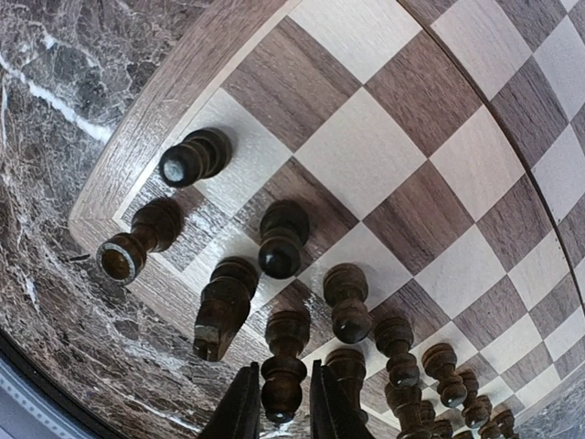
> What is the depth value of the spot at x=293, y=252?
The camera is 8 cm from the spot at x=293, y=252.
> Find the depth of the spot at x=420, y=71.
It's 8 cm away.
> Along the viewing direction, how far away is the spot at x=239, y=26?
About 8 cm from the camera.
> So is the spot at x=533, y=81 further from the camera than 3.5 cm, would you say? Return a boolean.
true
